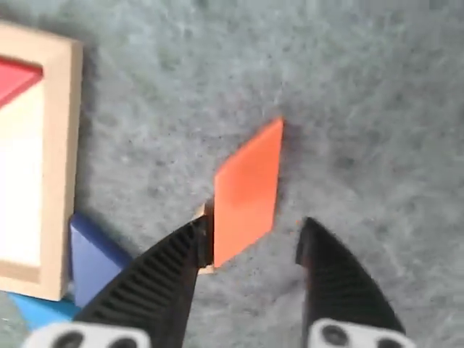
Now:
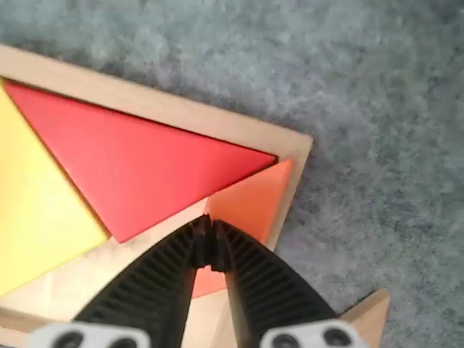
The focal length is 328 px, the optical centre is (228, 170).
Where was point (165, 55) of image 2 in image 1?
out of view
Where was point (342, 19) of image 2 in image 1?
out of view
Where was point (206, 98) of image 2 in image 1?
out of view
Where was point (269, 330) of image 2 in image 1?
on the gripper
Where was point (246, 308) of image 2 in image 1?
on the gripper
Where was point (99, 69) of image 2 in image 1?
out of view
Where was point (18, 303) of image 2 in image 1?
out of view
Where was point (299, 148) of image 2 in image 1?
[63, 53]
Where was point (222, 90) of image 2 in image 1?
out of view
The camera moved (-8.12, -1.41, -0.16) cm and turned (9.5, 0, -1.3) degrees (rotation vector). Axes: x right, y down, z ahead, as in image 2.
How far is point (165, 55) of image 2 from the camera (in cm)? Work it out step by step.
Match in image 1: out of view, so can't triangulate
Estimated depth ≈ 12.0 cm
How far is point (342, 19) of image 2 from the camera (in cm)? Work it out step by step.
Match in image 1: out of view, so can't triangulate
Estimated depth ≈ 11.5 cm
